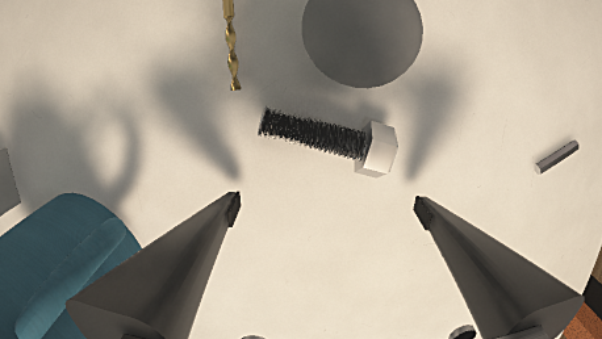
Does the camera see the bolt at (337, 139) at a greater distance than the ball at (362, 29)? yes
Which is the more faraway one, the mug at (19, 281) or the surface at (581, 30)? the surface at (581, 30)
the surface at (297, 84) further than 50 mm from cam yes
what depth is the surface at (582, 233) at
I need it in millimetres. 141 mm
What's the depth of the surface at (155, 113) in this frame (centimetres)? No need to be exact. 11 cm
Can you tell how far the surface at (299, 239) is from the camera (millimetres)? 135 mm
